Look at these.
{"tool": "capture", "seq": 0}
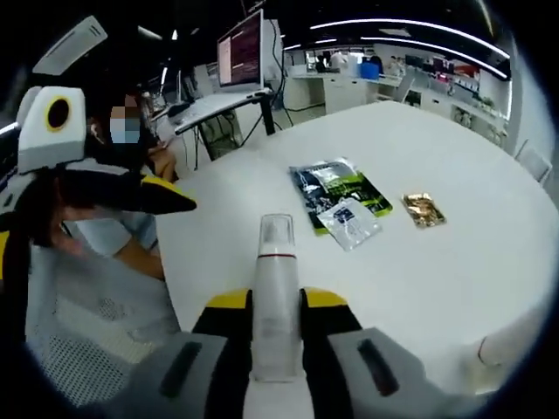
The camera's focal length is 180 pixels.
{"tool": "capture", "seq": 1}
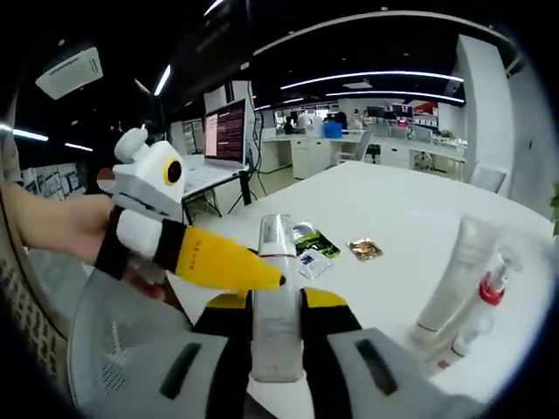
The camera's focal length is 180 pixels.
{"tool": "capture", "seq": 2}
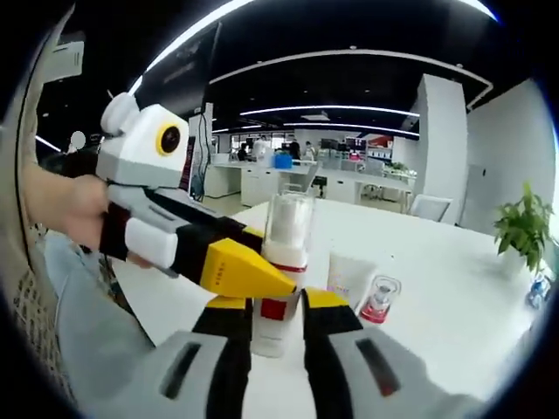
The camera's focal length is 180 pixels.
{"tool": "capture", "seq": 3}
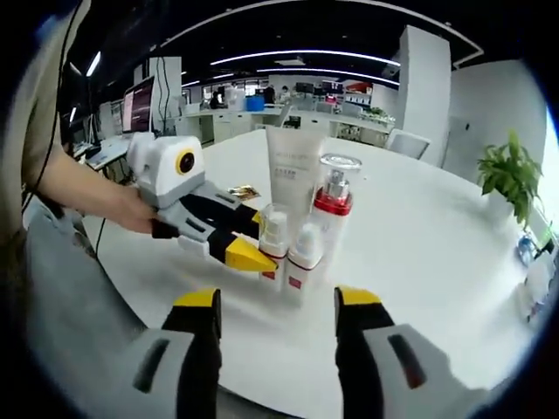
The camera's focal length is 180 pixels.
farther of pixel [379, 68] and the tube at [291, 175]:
pixel [379, 68]
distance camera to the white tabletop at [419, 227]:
334 mm
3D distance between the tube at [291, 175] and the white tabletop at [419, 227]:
359 mm
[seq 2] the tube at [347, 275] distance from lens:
201 mm
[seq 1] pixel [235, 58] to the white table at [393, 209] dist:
636 mm
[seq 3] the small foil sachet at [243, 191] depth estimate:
443 mm
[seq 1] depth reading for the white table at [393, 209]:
495 mm
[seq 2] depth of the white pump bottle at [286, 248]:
99 mm
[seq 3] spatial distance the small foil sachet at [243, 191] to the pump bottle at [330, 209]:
308 mm
